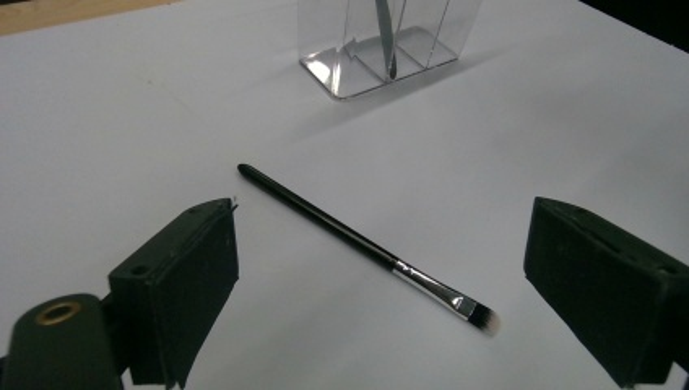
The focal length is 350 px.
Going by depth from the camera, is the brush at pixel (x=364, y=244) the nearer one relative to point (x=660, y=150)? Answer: yes
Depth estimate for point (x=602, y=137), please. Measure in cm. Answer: 25.3 cm
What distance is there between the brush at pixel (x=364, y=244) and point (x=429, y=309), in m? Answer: 0.043 m
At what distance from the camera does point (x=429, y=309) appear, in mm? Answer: 163 mm
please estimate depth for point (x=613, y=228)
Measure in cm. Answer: 7.7 cm
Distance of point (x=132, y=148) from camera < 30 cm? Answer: yes
